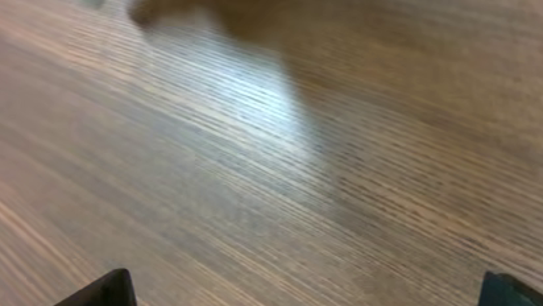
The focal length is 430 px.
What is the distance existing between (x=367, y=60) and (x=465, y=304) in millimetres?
134

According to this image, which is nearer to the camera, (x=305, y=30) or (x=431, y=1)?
(x=431, y=1)

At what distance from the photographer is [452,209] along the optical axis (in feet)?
0.67

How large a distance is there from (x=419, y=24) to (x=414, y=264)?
0.408 feet

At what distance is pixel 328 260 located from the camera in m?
0.24

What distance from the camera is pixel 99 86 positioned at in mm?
340

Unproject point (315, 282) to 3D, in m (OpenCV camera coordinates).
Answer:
(0.025, 0.072, 0.240)

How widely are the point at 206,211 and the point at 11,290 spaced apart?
214 mm

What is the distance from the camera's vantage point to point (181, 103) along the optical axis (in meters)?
0.30

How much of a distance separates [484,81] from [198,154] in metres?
0.18

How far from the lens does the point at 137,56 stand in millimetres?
321

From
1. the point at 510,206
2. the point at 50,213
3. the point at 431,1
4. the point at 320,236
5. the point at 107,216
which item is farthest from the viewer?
the point at 50,213

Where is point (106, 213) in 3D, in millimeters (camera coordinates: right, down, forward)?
(-119, 43, 328)

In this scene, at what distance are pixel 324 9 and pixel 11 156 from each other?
0.31 meters

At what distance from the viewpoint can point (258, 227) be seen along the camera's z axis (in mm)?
261

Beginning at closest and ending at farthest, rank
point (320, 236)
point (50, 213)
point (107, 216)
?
point (320, 236), point (107, 216), point (50, 213)

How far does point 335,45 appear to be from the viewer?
9.46 inches

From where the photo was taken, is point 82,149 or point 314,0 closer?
point 314,0

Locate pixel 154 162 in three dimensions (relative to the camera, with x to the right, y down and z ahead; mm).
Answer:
(-79, 6, 306)

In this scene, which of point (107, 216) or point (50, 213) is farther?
point (50, 213)

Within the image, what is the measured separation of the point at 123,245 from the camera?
1.042 ft

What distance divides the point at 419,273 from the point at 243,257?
106 millimetres

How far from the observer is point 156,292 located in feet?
0.98
